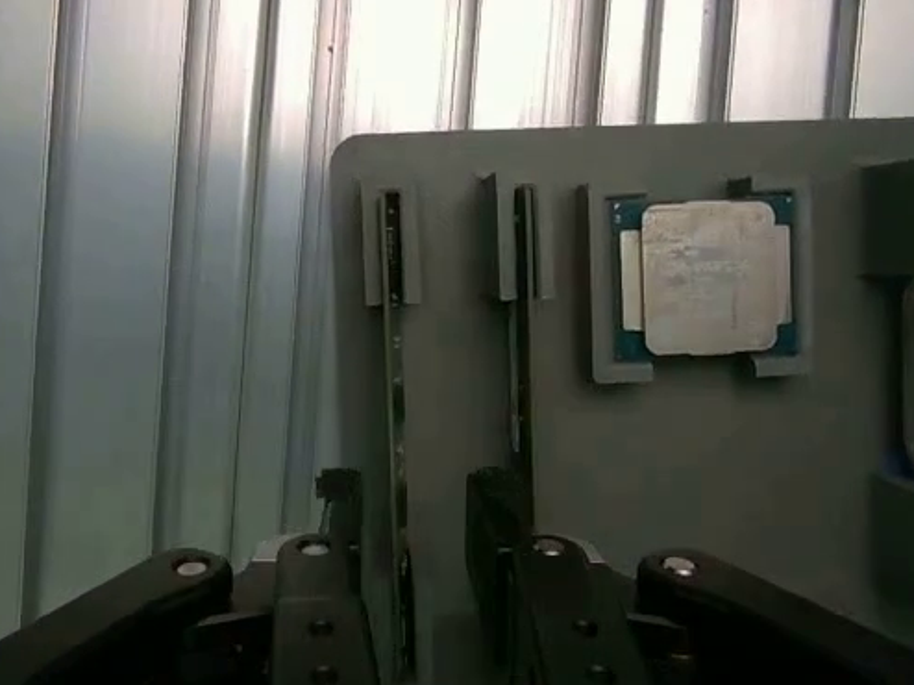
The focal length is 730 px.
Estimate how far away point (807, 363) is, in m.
0.208
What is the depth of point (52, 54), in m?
0.223
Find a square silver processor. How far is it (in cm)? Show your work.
Location: (715, 276)
Opposite edges: (715, 202), (715, 354)
Span in pixels = 354 − 202 = 152 px
Actual span ≈ 4.3 cm
Distance = focal length × actual span / span in pixels = 730 × 4.3 / 152 = 20.7 cm
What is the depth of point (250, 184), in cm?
22.4
